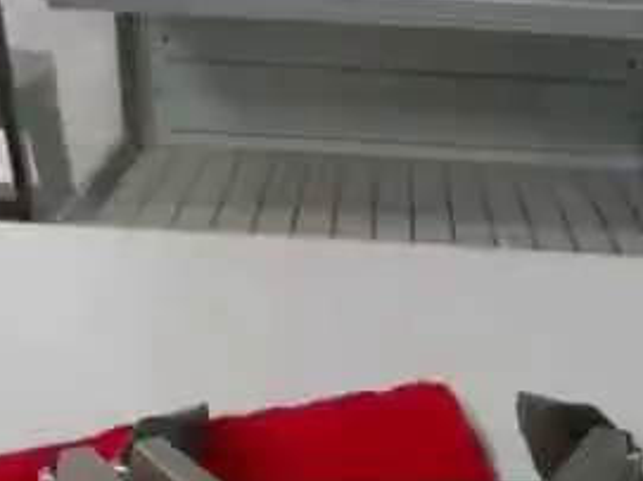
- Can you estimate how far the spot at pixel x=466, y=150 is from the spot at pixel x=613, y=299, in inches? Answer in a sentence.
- A straight line from the spot at pixel x=613, y=299 to the spot at pixel x=466, y=150 would be 43.1 in long.
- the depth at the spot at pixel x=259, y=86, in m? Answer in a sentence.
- From the viewpoint of this photo, the spot at pixel x=259, y=86 is 1.360 m away.
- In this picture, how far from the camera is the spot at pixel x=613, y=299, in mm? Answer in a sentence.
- Looking through the camera, the spot at pixel x=613, y=299 is about 292 mm away.
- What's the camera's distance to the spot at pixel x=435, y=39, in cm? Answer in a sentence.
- From where the picture was taken, the spot at pixel x=435, y=39 is about 127.7 cm away.
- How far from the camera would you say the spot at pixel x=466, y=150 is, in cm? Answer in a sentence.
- The camera is separated from the spot at pixel x=466, y=150 by 136.3 cm.
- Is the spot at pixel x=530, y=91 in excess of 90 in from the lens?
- Nope.
